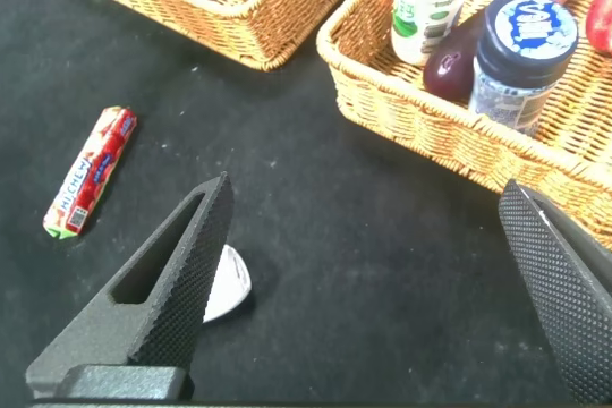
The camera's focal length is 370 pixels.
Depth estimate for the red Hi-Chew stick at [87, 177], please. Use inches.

12.9

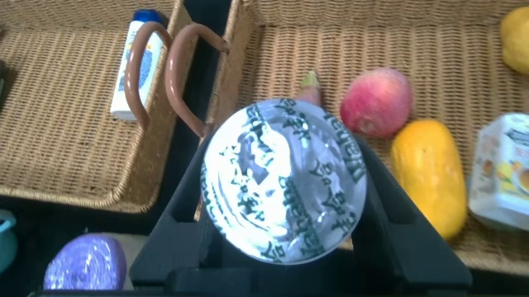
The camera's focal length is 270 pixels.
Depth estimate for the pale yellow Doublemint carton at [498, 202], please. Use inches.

8.0

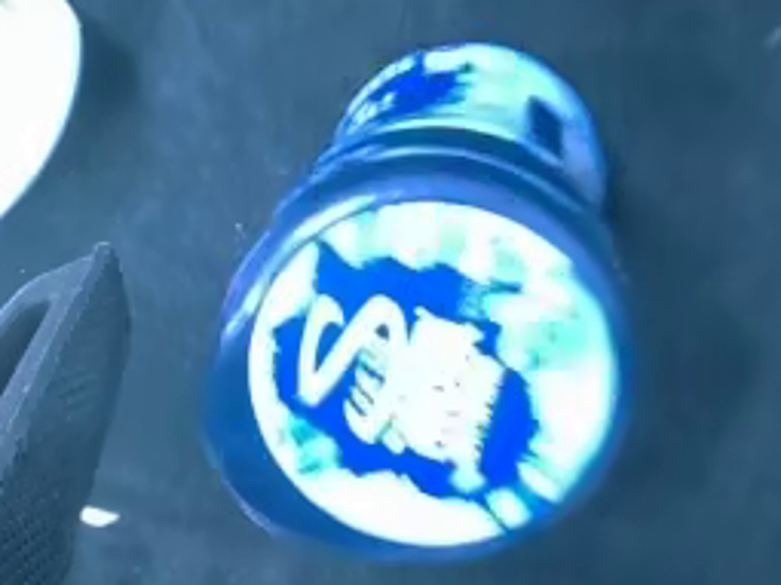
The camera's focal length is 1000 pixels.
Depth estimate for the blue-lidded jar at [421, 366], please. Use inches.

4.3

